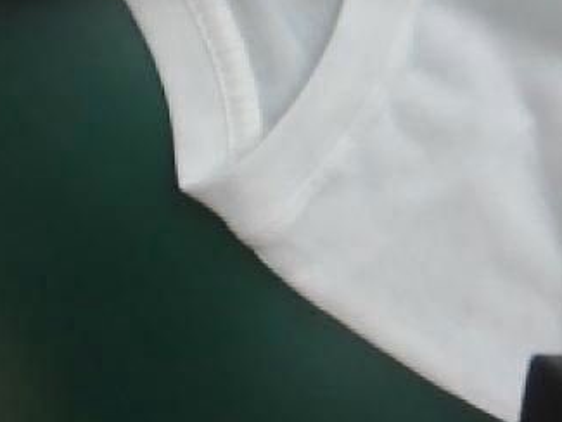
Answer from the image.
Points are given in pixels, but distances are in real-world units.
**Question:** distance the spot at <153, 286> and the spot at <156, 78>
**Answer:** 2.3 in

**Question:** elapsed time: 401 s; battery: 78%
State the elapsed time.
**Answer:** 401 s

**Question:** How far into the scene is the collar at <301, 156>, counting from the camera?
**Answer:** 9.4 in

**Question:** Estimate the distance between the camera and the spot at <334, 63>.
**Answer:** 9.4 in

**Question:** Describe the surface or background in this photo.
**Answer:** The background is a plain dark green surface.

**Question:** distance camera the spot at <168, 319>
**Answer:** 9.5 in

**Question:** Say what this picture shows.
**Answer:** A close-up of part of a white garment with a stitched band along its opening, against a dark green background, with a small black object at the lower right edge.

